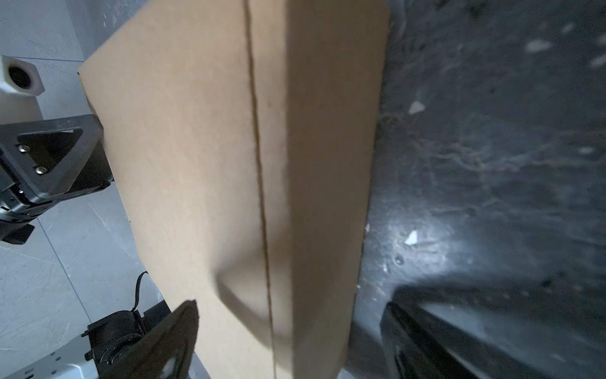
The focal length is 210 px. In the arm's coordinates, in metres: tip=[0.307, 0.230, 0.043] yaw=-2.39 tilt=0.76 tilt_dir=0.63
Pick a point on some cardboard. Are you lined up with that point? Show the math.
Cardboard: pixel (232, 92)
Spot straight below the gripper: (293, 311)
Error right in the picture ≈ 0.000 m
Error up in the picture ≈ 0.083 m
Picture right, in the arm's axes = (cos(yaw), sin(yaw)) = (cos(-2.39), sin(-2.39)) = (-0.731, -0.683)
Picture up, in the arm's axes = (-sin(yaw), cos(yaw)) = (0.683, -0.731)
Move = error right × picture right + error up × picture up = 0.000 × (-0.731, -0.683) + 0.083 × (0.683, -0.731) = (0.057, -0.061) m
New position = tip + move = (0.307, 0.230) + (0.057, -0.061) = (0.364, 0.169) m
Distance to move = √(0.057² + (-0.061)²) = 0.083 m
Lined up (within 0.02 m)? 0.083 ≥ 0.02, so no
